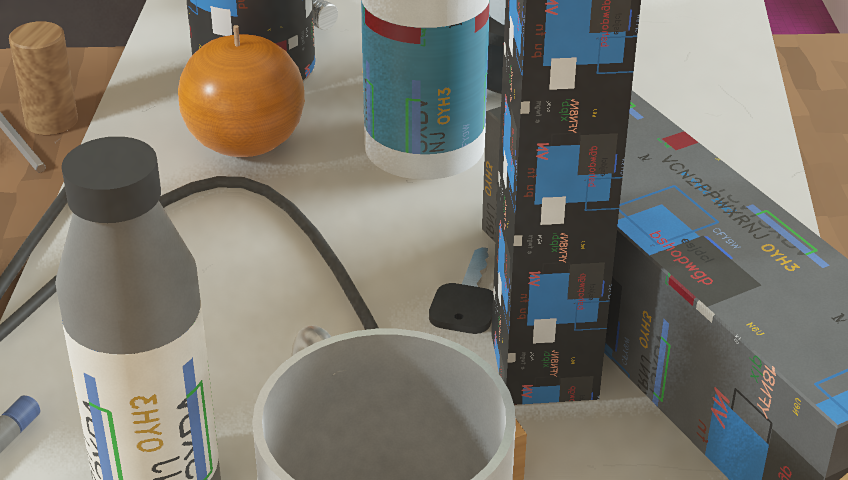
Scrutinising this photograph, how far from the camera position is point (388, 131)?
2.337ft

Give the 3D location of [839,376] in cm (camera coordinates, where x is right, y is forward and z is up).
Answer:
(14.5, 51.3, -4.8)

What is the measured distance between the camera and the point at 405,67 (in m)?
0.686

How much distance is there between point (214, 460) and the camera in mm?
544

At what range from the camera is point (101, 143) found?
47.7 centimetres

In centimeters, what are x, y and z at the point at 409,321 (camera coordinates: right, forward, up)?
(-0.6, 63.8, -3.5)

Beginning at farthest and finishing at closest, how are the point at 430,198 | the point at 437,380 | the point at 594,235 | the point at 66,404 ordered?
the point at 430,198
the point at 66,404
the point at 594,235
the point at 437,380

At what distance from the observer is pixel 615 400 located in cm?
59.9

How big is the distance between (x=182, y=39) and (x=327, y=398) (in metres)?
0.382

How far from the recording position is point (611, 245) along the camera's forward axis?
550 millimetres

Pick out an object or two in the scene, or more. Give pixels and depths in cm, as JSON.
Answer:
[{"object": "key", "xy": [465, 300], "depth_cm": 64.4}, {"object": "cylinder", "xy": [43, 77], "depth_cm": 73.5}]

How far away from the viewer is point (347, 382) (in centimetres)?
50.4

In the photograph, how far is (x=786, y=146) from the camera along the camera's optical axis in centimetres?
74.7

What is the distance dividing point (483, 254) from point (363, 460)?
16.6cm

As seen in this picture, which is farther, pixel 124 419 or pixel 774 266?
pixel 774 266

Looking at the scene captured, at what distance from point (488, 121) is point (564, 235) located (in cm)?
12.0

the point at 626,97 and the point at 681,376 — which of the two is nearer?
the point at 626,97

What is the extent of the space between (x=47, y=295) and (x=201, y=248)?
0.242ft
